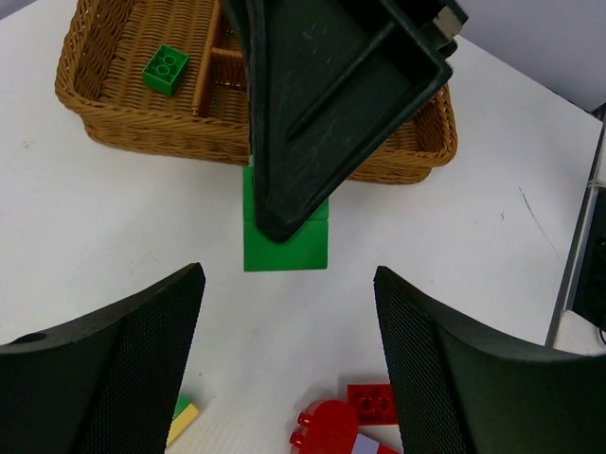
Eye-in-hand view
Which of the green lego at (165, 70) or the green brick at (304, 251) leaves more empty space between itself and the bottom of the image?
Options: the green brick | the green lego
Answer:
the green lego
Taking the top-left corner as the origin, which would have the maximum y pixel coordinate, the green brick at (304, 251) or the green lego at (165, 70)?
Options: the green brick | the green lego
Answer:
the green brick
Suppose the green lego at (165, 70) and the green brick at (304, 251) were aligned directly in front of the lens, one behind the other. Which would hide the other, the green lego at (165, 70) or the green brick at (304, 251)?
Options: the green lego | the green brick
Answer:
the green brick
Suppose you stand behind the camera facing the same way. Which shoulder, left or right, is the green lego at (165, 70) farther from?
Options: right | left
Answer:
right
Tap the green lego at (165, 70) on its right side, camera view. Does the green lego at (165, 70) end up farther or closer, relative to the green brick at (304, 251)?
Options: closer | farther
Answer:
farther
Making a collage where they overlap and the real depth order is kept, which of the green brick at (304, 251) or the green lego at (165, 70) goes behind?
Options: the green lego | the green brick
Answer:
the green lego
